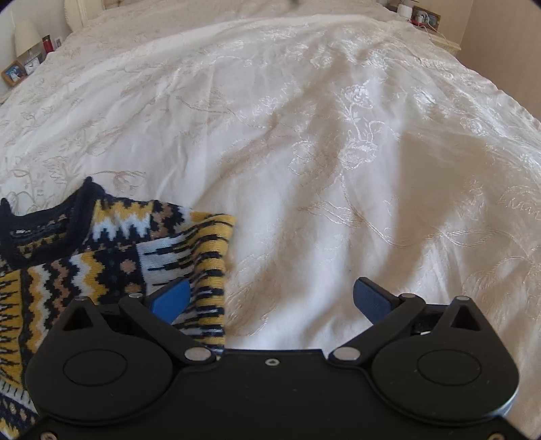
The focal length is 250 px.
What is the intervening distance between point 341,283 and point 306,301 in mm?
28

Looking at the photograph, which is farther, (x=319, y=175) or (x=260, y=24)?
(x=260, y=24)

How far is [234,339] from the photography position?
141 mm

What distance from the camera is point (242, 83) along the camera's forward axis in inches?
11.88

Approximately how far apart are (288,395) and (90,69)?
2.059ft

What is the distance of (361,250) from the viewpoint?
0.174 meters

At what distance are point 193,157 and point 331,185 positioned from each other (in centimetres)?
12.8

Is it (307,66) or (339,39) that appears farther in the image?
(339,39)

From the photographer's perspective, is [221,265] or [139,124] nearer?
[221,265]

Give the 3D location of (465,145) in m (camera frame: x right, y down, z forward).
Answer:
(0.214, -0.086, 0.211)

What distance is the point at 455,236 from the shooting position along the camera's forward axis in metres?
0.159

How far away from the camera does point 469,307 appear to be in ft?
0.223

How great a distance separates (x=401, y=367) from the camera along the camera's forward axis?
4.7 cm

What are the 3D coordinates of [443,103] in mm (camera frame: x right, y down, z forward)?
(276, -192, 307)

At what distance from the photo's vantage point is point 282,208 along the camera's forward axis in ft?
0.634

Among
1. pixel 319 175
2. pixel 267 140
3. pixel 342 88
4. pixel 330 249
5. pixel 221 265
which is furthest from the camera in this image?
pixel 342 88

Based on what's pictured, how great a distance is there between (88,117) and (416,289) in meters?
0.444

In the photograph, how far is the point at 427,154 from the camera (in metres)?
0.228

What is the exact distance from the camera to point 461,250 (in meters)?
0.152

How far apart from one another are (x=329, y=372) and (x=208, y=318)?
10.3 cm

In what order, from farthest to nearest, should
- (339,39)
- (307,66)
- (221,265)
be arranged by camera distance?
(339,39)
(307,66)
(221,265)

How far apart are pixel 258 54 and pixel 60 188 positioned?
1.258 ft

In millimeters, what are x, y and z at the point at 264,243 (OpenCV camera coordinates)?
(-7, 15, 179)
